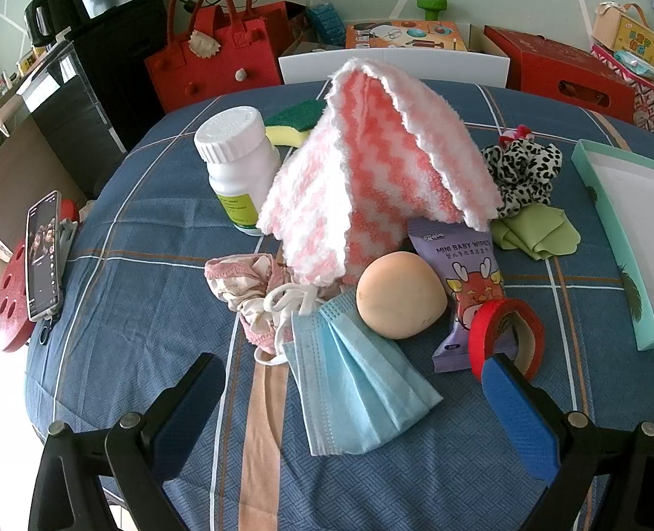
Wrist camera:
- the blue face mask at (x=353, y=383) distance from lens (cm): 16.1
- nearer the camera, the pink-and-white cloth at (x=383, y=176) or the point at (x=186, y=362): pink-and-white cloth at (x=383, y=176)
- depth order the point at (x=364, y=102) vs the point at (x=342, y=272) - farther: point at (x=342, y=272)
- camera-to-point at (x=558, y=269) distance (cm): 19.1
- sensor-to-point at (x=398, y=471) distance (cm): 14.5
